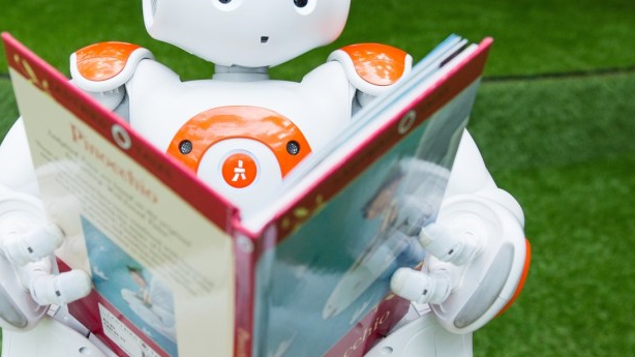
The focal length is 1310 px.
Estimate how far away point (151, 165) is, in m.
0.646
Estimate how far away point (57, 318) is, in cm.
83.4
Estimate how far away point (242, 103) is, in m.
0.826
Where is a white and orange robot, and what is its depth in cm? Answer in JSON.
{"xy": [272, 127], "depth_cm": 80.9}
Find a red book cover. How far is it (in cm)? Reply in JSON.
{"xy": [239, 267], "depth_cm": 63.8}
